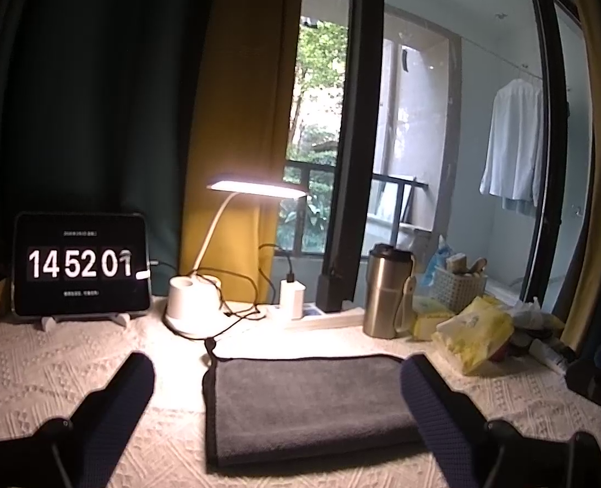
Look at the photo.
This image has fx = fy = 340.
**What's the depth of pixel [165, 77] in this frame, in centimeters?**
49.9

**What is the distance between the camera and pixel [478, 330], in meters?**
0.479

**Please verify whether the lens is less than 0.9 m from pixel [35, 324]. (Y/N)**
Y.

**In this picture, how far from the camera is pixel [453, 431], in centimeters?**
7.5

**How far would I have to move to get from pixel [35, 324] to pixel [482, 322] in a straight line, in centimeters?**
72.6

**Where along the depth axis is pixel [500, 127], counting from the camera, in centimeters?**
178.9

